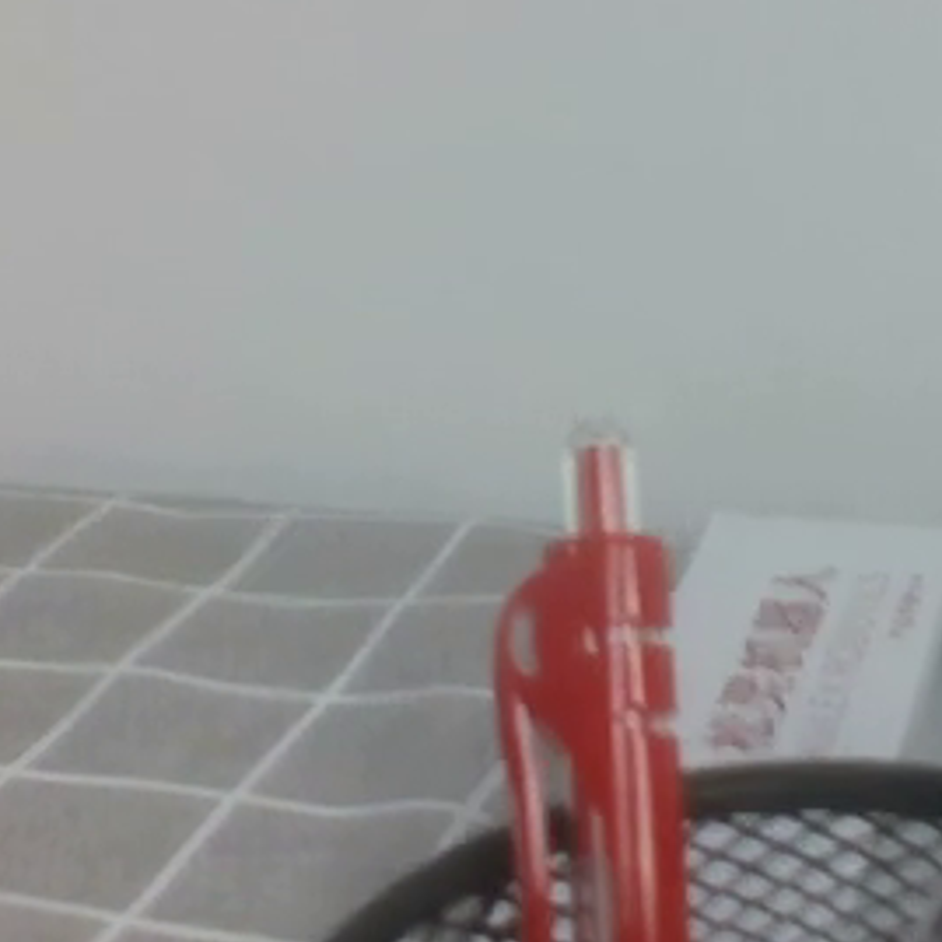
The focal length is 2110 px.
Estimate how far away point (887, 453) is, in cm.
47.7
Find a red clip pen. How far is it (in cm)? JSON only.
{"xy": [583, 653], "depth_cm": 18.9}
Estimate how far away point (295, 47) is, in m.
0.48
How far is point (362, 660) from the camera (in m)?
0.44
